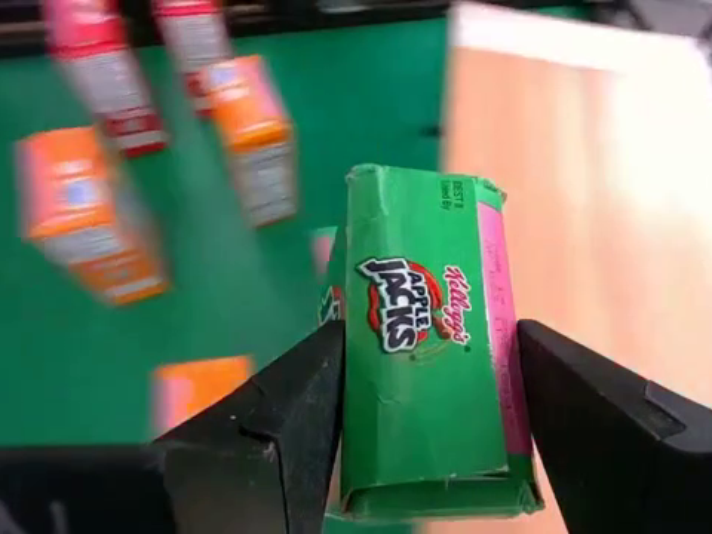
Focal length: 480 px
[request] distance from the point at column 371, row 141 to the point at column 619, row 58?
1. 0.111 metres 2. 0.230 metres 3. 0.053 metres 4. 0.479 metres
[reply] 2
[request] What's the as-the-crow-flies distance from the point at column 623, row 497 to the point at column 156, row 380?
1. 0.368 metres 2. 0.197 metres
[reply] 1
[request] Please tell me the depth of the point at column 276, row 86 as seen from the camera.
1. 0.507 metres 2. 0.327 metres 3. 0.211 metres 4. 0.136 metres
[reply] 1
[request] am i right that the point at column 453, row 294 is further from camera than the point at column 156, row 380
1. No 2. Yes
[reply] 1
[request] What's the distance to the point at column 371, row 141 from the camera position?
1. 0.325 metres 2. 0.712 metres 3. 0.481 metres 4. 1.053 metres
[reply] 3
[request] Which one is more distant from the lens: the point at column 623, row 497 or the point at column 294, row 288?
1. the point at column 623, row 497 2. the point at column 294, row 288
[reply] 2
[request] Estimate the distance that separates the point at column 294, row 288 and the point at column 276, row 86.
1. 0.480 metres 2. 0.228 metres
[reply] 2
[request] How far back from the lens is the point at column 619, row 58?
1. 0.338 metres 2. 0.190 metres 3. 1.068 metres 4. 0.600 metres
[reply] 1
